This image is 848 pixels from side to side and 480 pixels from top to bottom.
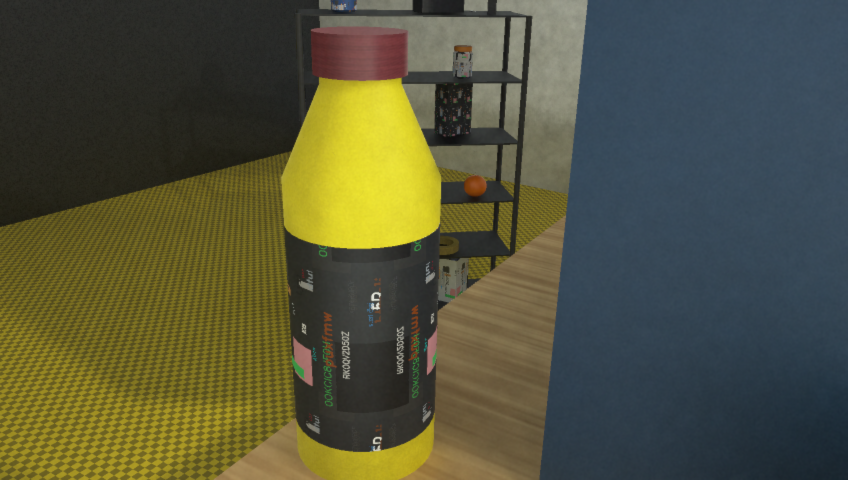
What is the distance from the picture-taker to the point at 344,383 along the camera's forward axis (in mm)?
228

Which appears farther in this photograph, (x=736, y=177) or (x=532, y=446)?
(x=532, y=446)

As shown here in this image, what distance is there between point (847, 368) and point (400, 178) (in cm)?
13.4

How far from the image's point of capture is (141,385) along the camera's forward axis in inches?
73.67

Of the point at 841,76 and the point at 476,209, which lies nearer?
the point at 841,76

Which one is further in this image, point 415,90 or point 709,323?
point 415,90

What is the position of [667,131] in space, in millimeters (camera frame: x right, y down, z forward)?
(65, -29, 184)

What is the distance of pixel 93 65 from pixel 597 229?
3.40 m

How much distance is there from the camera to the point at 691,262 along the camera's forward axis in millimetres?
192

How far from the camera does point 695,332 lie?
0.650ft

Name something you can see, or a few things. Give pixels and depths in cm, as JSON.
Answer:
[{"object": "bottle", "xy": [362, 263], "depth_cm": 21.2}]

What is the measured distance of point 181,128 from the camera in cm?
357.4

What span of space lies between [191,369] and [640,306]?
1.92 metres

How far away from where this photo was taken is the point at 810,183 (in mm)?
172

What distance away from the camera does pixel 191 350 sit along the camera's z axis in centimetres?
204.5

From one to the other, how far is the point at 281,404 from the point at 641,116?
173.7cm

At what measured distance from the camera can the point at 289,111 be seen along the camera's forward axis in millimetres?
4162

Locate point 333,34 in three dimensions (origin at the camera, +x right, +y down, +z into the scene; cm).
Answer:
(-2.6, -6.0, 19.9)
